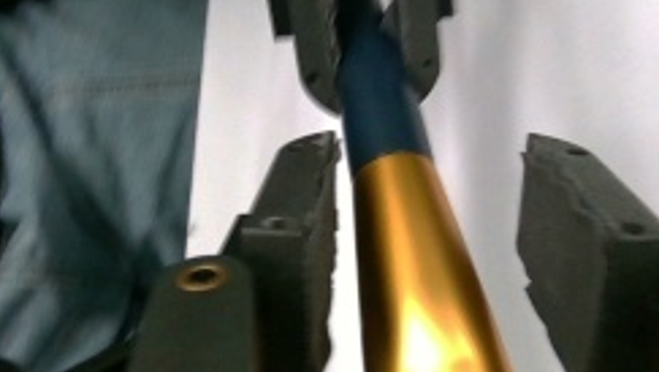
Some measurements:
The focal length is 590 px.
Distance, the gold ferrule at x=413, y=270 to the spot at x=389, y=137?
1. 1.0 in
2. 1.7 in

1. 1.0 in

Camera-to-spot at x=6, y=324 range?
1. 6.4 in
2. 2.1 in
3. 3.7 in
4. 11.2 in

4. 11.2 in

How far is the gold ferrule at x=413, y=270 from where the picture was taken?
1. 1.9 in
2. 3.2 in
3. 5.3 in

2. 3.2 in

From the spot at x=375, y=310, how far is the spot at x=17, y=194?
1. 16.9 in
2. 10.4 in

2. 10.4 in

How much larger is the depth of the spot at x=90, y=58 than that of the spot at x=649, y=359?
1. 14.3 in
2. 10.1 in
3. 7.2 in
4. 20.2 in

2. 10.1 in

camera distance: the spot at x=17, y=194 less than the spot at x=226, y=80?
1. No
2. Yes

1. No

